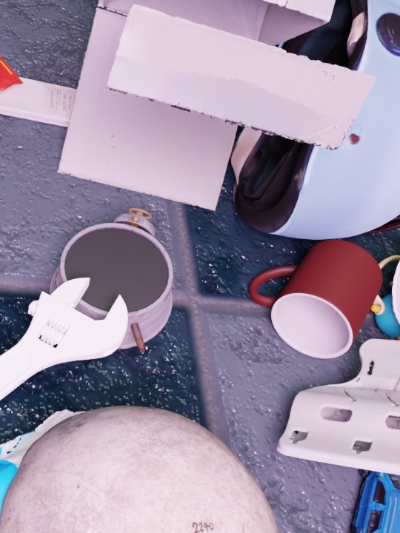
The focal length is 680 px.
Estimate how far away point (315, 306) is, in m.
0.581
